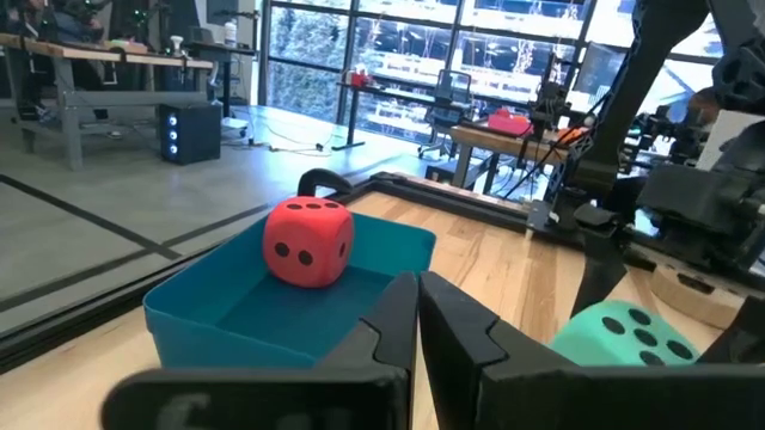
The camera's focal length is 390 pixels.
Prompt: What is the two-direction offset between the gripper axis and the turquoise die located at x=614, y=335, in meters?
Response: 0.163 m right / 0.126 m down

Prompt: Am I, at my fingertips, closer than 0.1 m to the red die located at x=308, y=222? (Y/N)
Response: N

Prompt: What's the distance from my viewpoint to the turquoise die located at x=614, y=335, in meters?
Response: approximately 0.289 m

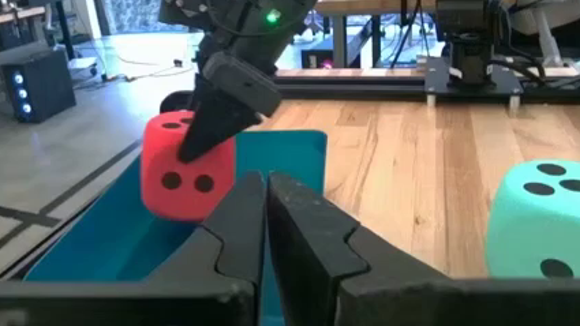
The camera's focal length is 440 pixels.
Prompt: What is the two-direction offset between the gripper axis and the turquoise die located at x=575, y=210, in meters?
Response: 0.198 m right / 0.091 m down

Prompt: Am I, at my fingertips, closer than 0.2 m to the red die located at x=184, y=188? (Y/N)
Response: N

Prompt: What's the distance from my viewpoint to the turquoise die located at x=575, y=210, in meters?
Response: approximately 0.263 m

